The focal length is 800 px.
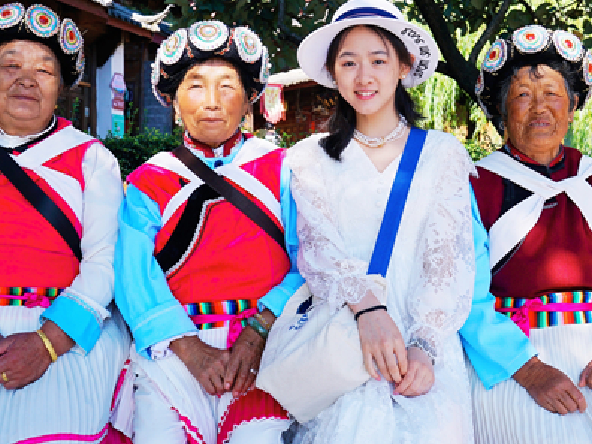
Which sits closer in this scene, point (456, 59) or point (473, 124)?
point (456, 59)

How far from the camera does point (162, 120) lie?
19.8m

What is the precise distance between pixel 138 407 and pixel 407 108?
4.44 ft

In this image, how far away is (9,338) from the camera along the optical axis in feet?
8.66

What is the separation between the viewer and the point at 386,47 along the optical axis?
8.61 feet

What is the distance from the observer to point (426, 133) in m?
2.70

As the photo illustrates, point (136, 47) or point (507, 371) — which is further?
point (136, 47)

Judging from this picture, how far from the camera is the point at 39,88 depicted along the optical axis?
9.57 ft

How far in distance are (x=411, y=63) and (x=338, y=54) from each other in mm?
280

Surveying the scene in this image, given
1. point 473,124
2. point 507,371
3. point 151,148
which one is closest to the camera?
point 507,371

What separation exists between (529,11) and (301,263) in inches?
139

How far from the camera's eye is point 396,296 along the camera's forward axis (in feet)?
8.35

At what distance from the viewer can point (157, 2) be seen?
18239 millimetres

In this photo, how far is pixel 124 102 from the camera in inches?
623

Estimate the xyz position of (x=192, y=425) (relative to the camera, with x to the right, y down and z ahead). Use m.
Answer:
(-0.33, 0.66, 2.60)

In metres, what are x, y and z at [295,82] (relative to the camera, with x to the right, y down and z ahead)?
(-0.01, -3.17, 18.17)

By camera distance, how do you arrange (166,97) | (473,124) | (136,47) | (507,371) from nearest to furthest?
(507,371), (166,97), (473,124), (136,47)

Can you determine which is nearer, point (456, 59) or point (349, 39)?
point (349, 39)

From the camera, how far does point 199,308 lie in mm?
2764

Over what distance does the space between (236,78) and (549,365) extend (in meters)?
1.48

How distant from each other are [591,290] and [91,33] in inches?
509

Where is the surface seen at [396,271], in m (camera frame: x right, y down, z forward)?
(0.32, 0.16, 2.55)

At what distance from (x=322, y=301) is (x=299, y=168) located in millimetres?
465
